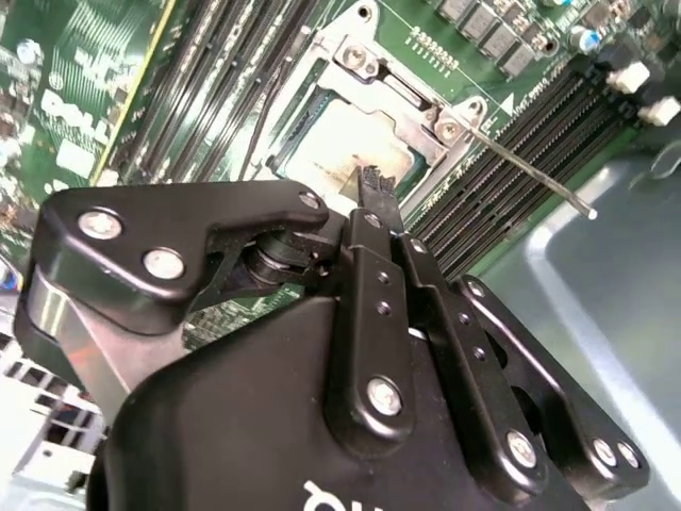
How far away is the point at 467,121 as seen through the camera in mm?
166

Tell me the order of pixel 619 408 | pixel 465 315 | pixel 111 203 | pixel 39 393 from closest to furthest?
1. pixel 111 203
2. pixel 465 315
3. pixel 619 408
4. pixel 39 393

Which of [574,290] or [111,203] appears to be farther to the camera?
[574,290]

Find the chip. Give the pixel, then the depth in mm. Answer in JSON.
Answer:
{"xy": [326, 148], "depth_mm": 168}

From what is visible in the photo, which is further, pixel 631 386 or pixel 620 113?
pixel 620 113

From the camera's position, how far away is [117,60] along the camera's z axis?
0.156 m

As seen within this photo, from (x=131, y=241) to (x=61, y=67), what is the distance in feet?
0.425

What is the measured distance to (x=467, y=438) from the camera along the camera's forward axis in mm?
74

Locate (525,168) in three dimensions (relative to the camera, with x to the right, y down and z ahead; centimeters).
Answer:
(6.0, -2.7, 13.4)

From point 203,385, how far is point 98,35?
15.0 centimetres

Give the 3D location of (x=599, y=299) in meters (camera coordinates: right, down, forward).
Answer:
(0.098, 0.017, 0.157)

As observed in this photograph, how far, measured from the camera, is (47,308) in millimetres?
72

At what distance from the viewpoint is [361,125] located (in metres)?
0.163

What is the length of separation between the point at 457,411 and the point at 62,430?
235mm

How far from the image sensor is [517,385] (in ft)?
0.348

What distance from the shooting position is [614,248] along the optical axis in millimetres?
163

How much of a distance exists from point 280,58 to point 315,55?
13mm

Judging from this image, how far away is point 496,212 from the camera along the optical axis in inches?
7.54

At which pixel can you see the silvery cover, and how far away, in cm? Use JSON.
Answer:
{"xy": [410, 119], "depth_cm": 16.3}
